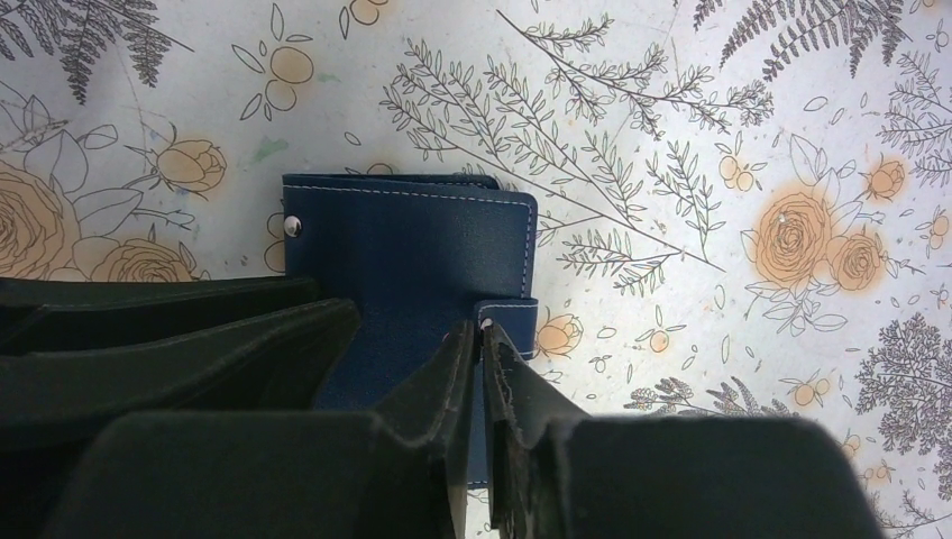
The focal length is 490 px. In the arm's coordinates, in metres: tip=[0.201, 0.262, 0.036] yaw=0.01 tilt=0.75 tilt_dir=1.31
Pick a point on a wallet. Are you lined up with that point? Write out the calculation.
Wallet: pixel (411, 244)
Going straight down, the gripper lands at: (462, 316)
Gap right in the picture ≈ -0.018 m
Gap up in the picture ≈ 0.026 m
Picture right, in the arm's axes = (cos(yaw), sin(yaw)) = (cos(0.01), sin(0.01)) = (1.000, 0.010)
Picture up, in the arm's axes = (-sin(yaw), cos(yaw)) = (-0.010, 1.000)
Move = gap right × picture right + gap up × picture up = -0.018 × (1.000, 0.010) + 0.026 × (-0.010, 1.000) = (-0.018, 0.026) m
Goal = tip + move = (0.201, 0.262) + (-0.018, 0.026) = (0.183, 0.288) m
Distance to move = √((-0.018)² + 0.026²) = 0.032 m
Lined up (within 0.02 m)? 0.032 ≥ 0.02, so no
